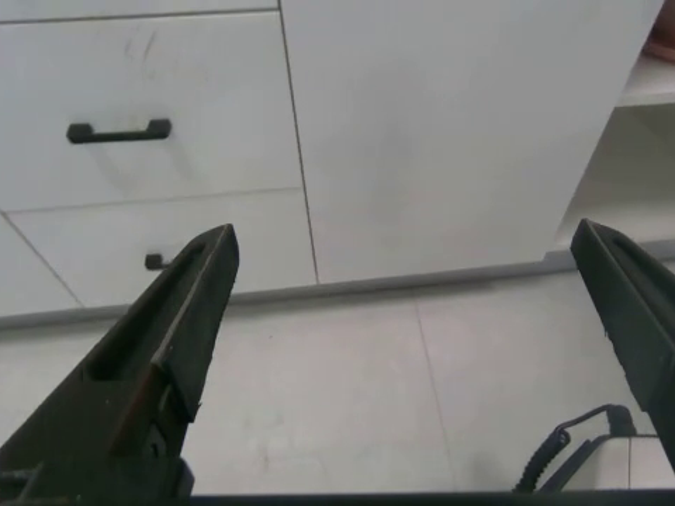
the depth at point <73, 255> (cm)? About 66.6 cm.
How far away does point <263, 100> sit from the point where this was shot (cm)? About 50.2 cm.
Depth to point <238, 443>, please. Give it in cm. About 71.1 cm.
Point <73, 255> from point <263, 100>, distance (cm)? About 36.7 cm.
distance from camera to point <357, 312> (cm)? About 84.9 cm.
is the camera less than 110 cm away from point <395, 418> Yes.
